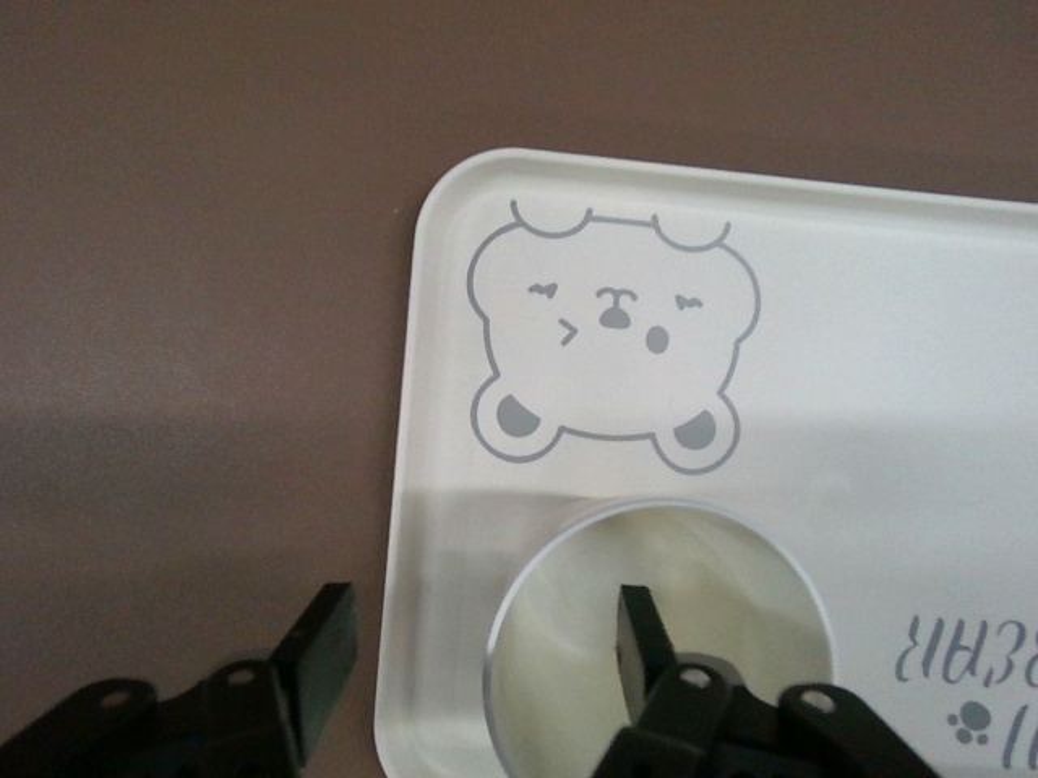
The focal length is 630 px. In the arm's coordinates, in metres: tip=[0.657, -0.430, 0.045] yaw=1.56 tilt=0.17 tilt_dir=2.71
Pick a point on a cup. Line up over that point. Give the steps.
Cup: at (553, 647)
Spot straight below the gripper: (483, 590)
Error right in the image ≈ 0.023 m
Error up in the image ≈ -0.018 m
Image right, in the arm's axes = (cos(yaw), sin(yaw)) = (cos(1.56), sin(1.56)) = (0.011, 1.000)
Image up, in the arm's axes = (-sin(yaw), cos(yaw)) = (-1.000, 0.011)
Move = error right × image right + error up × image up = 0.023 × (0.011, 1.000) + (-0.018) × (-1.000, 0.011) = (0.018, 0.023) m
Goal = tip + move = (0.657, -0.430) + (0.018, 0.023) = (0.675, -0.407) m
Distance to move = √(0.018² + 0.023²) = 0.029 m
Already lined up (within 0.02 m)? 0.029 ≥ 0.02, so no
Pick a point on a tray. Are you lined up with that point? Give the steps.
Tray: at (909, 324)
Spot straight below the gripper: (483, 590)
Error right in the image ≈ 0.157 m
Error up in the image ≈ 0.091 m
Image right, in the arm's axes = (cos(yaw), sin(yaw)) = (cos(1.56), sin(1.56)) = (0.011, 1.000)
Image up, in the arm's axes = (-sin(yaw), cos(yaw)) = (-1.000, 0.011)
Move = error right × image right + error up × image up = 0.157 × (0.011, 1.000) + 0.091 × (-1.000, 0.011) = (-0.089, 0.158) m
Goal = tip + move = (0.657, -0.430) + (-0.089, 0.158) = (0.568, -0.272) m
Distance to move = √((-0.089)² + 0.158²) = 0.181 m
Lined up (within 0.02 m)? 0.181 ≥ 0.02, so no
